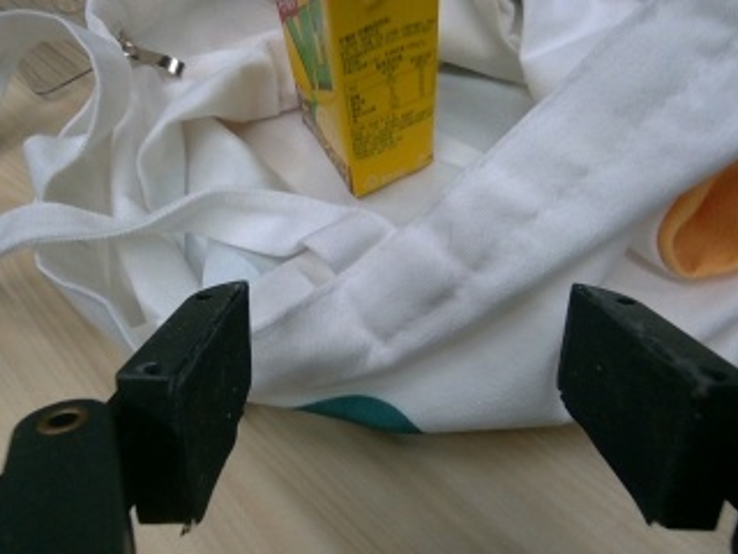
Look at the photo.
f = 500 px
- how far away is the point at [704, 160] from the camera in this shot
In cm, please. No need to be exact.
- approx. 13 centimeters
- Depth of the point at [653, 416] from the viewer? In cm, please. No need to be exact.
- approx. 7 centimeters
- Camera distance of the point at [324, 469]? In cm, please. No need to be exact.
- approx. 16 centimeters
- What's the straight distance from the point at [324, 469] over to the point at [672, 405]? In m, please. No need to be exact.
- approx. 0.12 meters
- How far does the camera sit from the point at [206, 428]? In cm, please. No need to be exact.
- approx. 7 centimeters
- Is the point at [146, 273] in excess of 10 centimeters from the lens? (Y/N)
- Y
